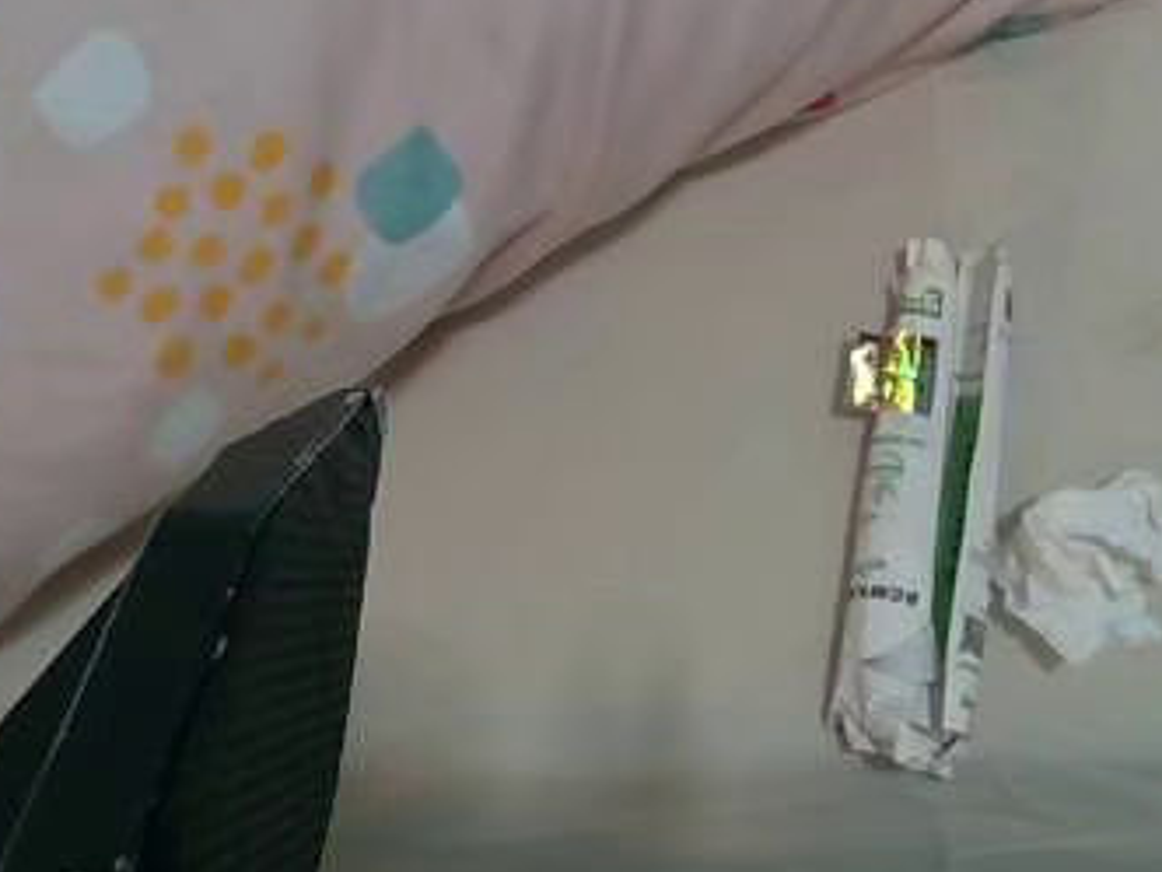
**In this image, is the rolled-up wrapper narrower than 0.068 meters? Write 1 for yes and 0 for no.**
1

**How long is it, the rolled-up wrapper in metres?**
Around 0.136 meters

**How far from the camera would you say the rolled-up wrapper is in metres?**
Around 0.342 meters

